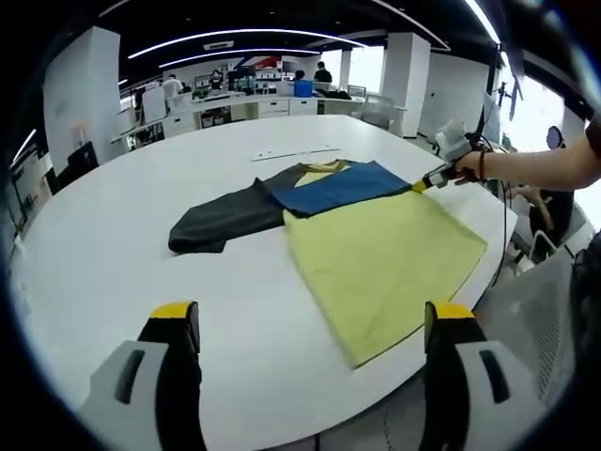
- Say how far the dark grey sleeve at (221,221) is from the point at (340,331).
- 24.6 centimeters
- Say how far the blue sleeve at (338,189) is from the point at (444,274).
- 26.2 centimeters
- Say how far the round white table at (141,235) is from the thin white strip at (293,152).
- 46.3 centimeters
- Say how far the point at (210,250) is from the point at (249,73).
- 594.7 centimeters
